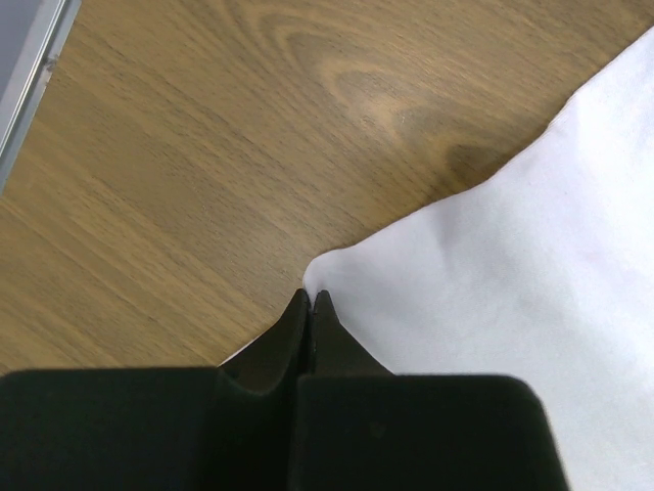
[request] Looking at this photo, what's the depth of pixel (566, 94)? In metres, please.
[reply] 0.123
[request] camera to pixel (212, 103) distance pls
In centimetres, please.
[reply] 14.7
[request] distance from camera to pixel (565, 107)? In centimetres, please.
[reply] 12.3
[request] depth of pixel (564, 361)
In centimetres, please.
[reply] 13.8
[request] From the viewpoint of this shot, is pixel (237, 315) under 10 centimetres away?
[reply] no
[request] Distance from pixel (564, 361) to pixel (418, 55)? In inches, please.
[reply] 4.5
